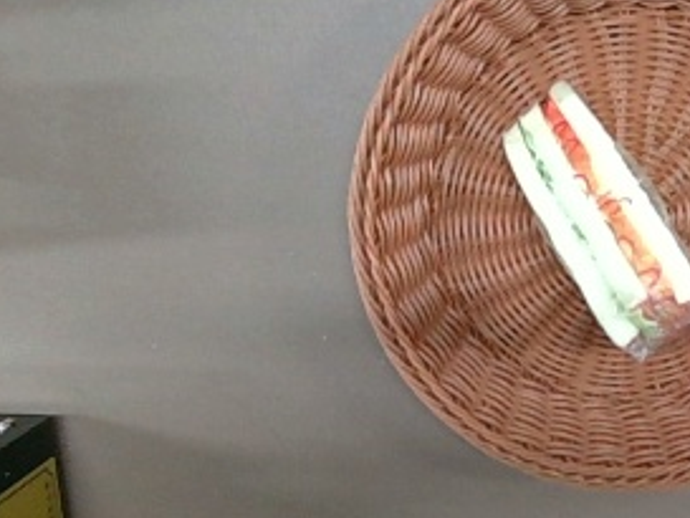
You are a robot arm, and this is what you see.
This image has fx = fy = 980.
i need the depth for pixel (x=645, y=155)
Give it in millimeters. 519 millimeters
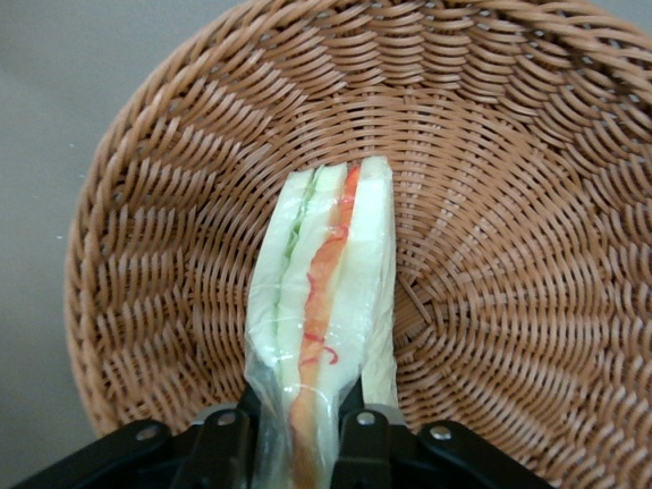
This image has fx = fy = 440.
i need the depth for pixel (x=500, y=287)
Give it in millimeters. 214 millimeters
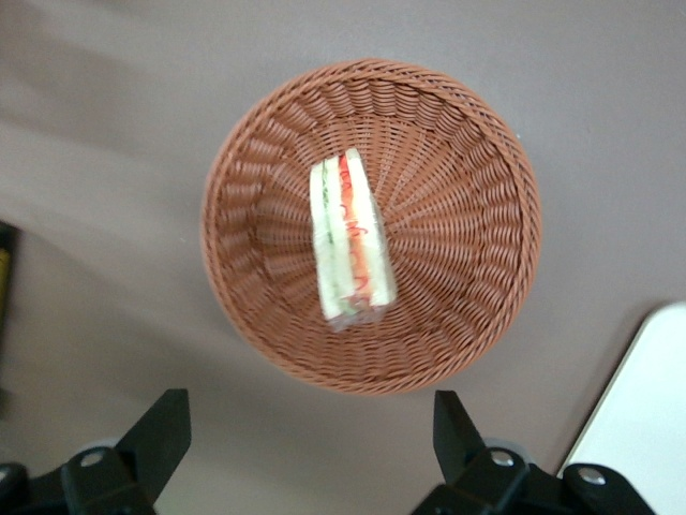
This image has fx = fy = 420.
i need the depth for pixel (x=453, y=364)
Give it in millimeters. 380 millimeters
